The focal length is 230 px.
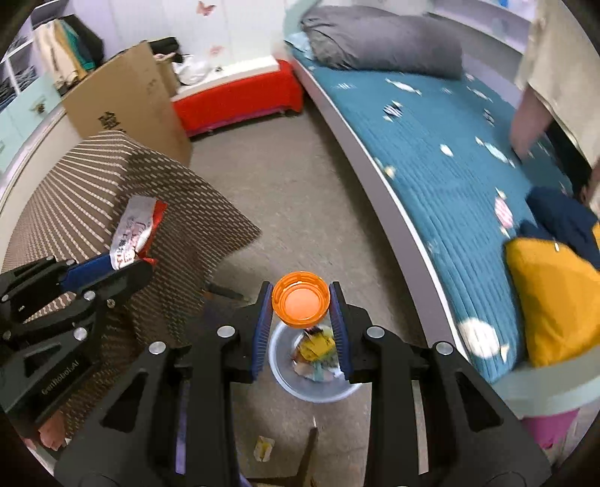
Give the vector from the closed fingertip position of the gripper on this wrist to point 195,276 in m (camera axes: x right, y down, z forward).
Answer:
(-0.197, 0.048, 0.260)

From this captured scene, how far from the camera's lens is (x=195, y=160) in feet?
4.220

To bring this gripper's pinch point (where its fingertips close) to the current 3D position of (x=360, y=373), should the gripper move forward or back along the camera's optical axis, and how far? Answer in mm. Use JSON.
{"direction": "back", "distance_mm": 64}

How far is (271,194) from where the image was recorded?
3.560 feet

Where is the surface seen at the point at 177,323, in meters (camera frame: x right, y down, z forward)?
(-0.204, 0.152, 0.319)

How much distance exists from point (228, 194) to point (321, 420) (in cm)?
106.8

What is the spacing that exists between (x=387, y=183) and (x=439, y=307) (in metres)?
0.325

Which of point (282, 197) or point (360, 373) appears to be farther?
point (282, 197)

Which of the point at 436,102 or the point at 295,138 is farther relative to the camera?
the point at 295,138

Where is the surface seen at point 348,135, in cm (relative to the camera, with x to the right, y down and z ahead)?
(15.5, -31.9, 72.3)

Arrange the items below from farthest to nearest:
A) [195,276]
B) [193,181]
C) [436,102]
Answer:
[436,102] → [195,276] → [193,181]

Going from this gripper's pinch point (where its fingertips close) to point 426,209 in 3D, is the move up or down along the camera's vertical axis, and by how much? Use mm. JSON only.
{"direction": "up", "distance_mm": 84}

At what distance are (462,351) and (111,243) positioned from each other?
1.836 feet

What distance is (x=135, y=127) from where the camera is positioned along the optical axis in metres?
0.835

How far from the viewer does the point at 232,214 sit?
0.423 meters

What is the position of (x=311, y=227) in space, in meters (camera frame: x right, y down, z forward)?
(0.040, -0.016, 0.974)

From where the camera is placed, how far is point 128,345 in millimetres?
188

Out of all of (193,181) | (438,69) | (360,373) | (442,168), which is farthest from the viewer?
(438,69)

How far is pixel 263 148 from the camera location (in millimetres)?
1276

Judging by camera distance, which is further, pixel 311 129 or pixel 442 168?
pixel 311 129

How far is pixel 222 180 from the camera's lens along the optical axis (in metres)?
1.169

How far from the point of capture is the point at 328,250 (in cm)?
91.3

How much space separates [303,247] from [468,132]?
0.800 m

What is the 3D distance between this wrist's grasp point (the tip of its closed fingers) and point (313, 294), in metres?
0.014

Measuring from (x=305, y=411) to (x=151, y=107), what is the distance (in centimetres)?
140.5

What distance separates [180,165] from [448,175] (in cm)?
61.4

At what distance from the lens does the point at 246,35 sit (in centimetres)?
111.2
